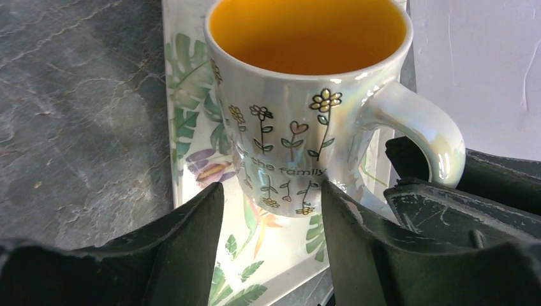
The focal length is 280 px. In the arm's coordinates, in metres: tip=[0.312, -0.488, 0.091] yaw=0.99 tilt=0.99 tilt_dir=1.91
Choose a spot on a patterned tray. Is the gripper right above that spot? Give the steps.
Patterned tray: at (185, 77)
Going straight down, the gripper lands at: (271, 188)
Offset right in the picture: about -0.013 m
Offset up in the picture: about 0.063 m
Picture right, in the arm's axes = (cos(yaw), sin(yaw)) = (cos(0.99), sin(0.99)) = (0.549, 0.836)
Picture up, in the arm's axes = (-sin(yaw), cos(yaw)) = (-0.836, 0.549)
Move = offset right * picture right + offset up * picture up = -0.013 * (0.549, 0.836) + 0.063 * (-0.836, 0.549) = (-0.060, 0.024) m
Goal = tip + move = (0.312, -0.488) + (-0.060, 0.024) = (0.252, -0.464) m
Distance to move = sqrt((-0.060)^2 + 0.024^2) = 0.065 m
Lined up (within 0.02 m)? 0.065 >= 0.02, so no
